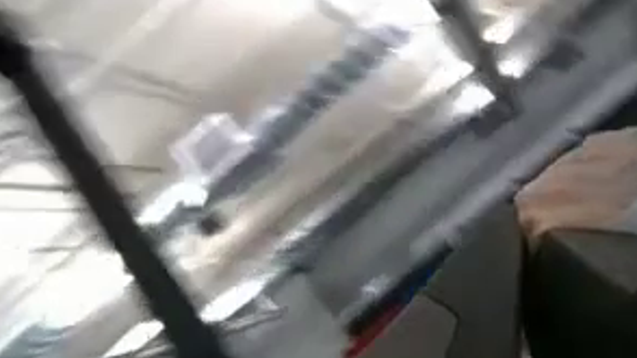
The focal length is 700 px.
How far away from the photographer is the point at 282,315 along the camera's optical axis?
5363 millimetres

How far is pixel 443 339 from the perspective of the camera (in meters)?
0.065

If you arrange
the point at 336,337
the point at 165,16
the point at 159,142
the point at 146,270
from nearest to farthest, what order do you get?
the point at 146,270 < the point at 165,16 < the point at 159,142 < the point at 336,337

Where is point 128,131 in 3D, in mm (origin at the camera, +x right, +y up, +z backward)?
(-996, 270, -4005)

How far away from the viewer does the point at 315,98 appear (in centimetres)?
427.3

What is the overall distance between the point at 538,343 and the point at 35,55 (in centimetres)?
77.6

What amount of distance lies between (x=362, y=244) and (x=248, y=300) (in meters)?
0.980

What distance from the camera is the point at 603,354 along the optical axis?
6.4 cm

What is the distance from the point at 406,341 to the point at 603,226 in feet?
0.115

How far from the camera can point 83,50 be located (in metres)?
3.270

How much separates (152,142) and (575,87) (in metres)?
2.937

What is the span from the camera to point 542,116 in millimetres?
4958

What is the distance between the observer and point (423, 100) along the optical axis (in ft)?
17.107

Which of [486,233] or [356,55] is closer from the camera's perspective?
[486,233]

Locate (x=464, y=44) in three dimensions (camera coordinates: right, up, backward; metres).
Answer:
(0.765, 0.702, -3.558)

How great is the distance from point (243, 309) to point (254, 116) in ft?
5.965

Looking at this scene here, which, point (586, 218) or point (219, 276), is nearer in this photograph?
point (586, 218)

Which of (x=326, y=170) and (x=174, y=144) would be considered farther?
(x=326, y=170)

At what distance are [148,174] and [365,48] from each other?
1508 mm

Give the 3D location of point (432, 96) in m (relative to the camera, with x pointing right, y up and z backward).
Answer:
(0.862, 0.621, -5.201)

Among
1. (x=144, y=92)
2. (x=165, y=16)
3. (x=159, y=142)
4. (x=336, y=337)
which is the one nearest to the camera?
(x=165, y=16)

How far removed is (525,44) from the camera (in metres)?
4.972

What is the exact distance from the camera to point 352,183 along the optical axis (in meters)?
5.421
